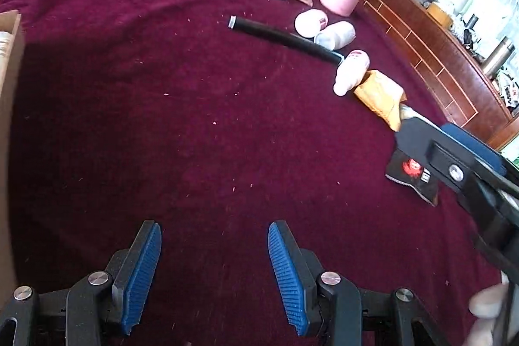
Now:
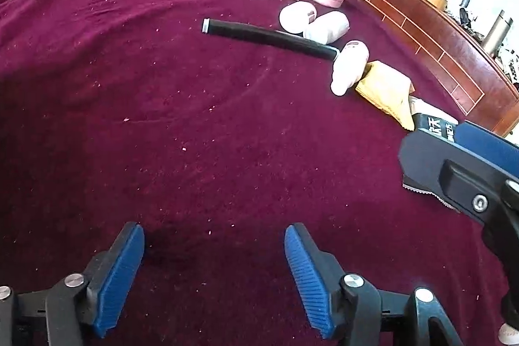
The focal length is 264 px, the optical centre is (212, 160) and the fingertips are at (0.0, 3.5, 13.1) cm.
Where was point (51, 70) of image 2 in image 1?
[94, 44]
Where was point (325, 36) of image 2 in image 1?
[333, 43]
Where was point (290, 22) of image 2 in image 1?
[304, 27]
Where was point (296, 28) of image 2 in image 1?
[309, 33]
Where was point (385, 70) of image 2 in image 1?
[382, 78]
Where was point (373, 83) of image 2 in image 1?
[370, 88]
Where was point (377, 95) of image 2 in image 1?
[372, 99]
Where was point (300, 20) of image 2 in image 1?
[313, 27]
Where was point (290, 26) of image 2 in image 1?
[303, 31]
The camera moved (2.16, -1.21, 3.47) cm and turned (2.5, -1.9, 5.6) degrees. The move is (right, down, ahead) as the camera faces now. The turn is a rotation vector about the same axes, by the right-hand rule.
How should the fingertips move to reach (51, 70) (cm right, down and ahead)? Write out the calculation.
In image 1: (94, 44)
Lens distortion: too large to triangulate
Depth: about 17.7 cm
Right of the camera: about -13.1 cm
Down from the camera: about -7.3 cm
Offset = (right, down, depth) - fingertips = (-13.1, -7.3, 17.7) - (0.0, 3.5, 13.1) = (-13.1, -10.8, 4.6) cm
Is that point where the fingertips would close? no
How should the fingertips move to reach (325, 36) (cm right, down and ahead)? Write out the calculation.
In image 1: (333, 43)
Lens distortion: too large to triangulate
Depth: about 24.0 cm
Right of the camera: about 12.0 cm
Down from the camera: about -13.2 cm
Offset = (right, down, depth) - fingertips = (12.0, -13.2, 24.0) - (0.0, 3.5, 13.1) = (12.0, -16.7, 10.9) cm
Is that point where the fingertips would close? no
